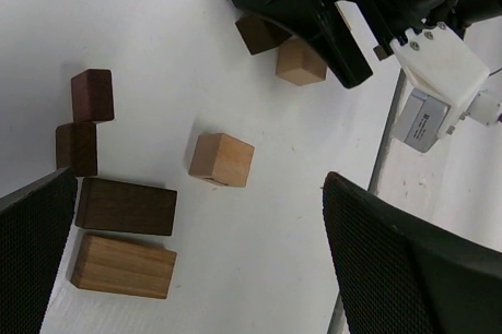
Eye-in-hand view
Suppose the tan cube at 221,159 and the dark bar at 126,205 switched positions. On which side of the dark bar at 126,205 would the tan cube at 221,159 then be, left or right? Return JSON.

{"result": "left"}

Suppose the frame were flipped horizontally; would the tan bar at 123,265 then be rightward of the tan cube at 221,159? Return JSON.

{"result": "yes"}

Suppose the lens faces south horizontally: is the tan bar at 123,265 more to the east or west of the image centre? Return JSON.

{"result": "east"}

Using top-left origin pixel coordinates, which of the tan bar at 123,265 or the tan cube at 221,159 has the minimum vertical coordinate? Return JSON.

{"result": "the tan cube"}

